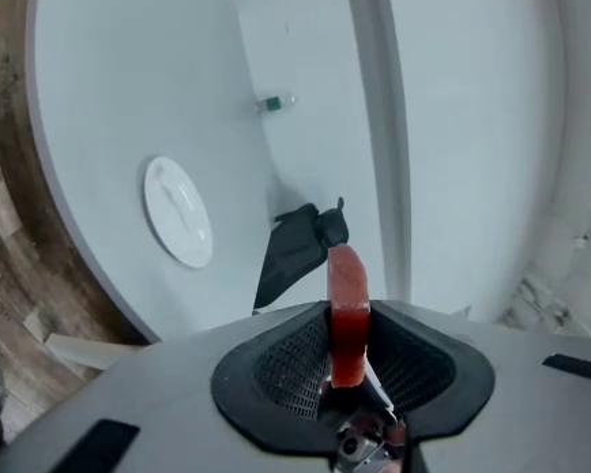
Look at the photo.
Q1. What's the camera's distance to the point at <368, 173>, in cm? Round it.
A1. 108 centimetres.

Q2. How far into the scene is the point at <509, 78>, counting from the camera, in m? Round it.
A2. 0.55 metres.

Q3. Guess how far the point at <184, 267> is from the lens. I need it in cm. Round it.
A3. 30 centimetres.

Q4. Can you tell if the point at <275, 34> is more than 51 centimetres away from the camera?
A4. Yes.

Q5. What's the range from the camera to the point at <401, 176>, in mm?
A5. 1034 millimetres.

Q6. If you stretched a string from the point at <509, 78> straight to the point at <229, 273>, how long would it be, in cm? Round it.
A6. 166 centimetres.

